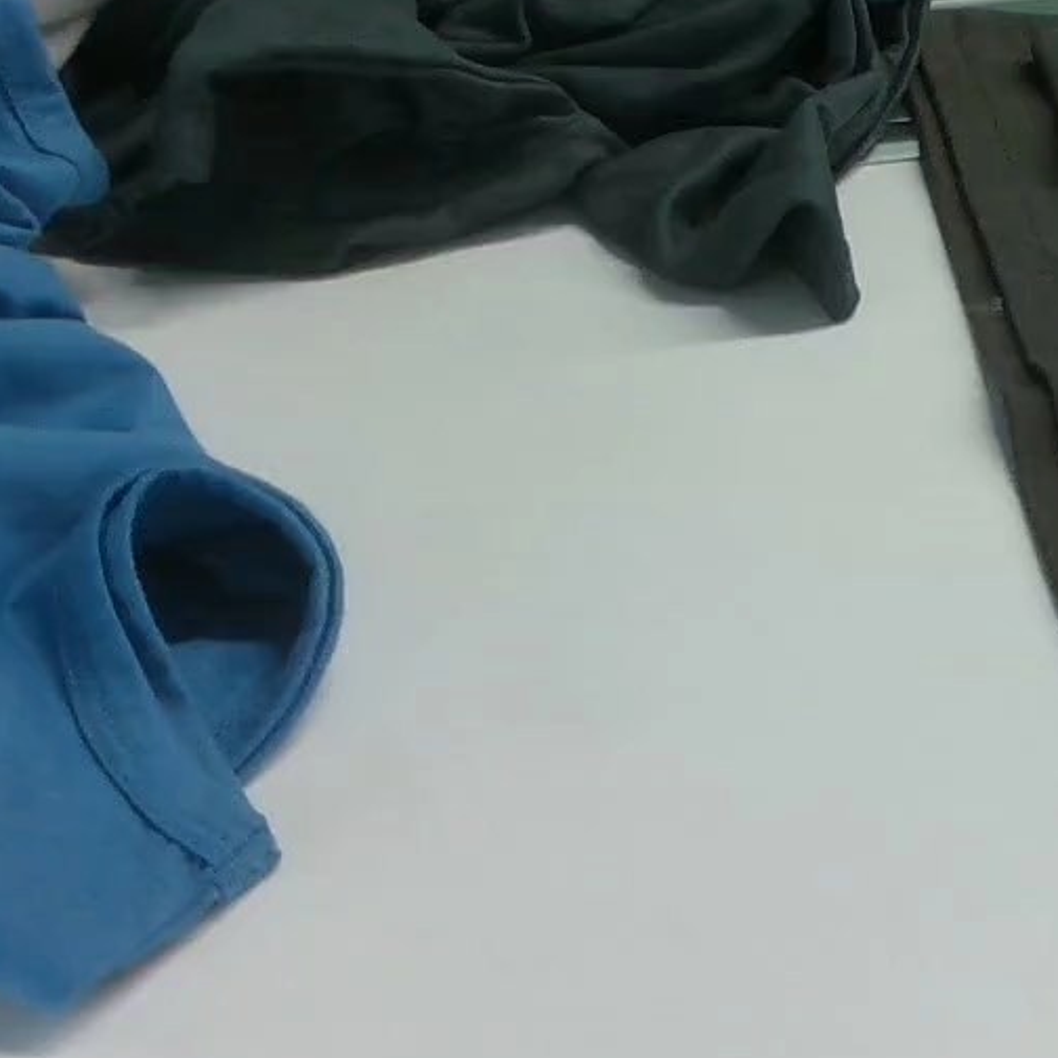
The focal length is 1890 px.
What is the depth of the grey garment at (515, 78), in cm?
54.0
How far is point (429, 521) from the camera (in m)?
0.42
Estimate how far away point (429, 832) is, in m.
0.34
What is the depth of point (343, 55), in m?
0.48
